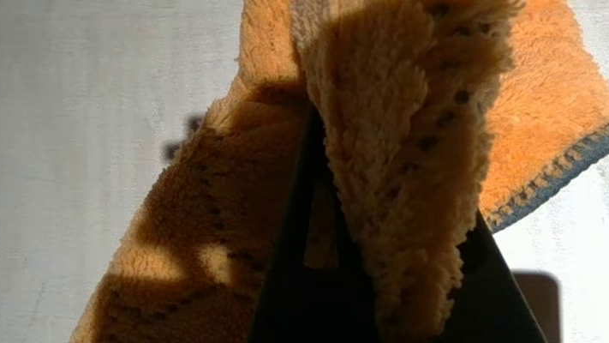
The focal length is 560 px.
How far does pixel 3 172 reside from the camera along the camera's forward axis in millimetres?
159

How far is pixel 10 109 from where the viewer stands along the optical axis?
0.160 meters

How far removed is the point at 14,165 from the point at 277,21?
0.088 m

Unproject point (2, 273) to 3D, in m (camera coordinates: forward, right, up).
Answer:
(0.157, -0.083, -0.028)

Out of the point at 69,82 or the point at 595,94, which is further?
the point at 69,82

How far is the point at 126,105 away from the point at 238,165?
0.051 metres

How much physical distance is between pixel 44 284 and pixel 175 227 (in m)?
0.053

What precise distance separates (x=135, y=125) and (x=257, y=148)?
49mm

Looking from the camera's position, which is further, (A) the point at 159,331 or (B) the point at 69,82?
(B) the point at 69,82

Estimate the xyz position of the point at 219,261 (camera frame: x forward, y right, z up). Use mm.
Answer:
(125, -19, -19)

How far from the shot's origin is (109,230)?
156mm

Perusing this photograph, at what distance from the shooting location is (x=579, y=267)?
0.146 m

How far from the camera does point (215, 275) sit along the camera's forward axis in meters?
0.125

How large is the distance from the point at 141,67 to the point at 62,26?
27mm

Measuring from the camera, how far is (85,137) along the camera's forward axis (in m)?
0.158

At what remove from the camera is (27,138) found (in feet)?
0.521

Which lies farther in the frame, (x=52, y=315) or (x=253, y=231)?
(x=52, y=315)

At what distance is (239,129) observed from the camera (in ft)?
0.419

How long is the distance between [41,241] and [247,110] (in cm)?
7.4

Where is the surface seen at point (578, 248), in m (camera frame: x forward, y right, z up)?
(0.147, 0.072, -0.020)

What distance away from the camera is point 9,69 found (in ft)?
0.527
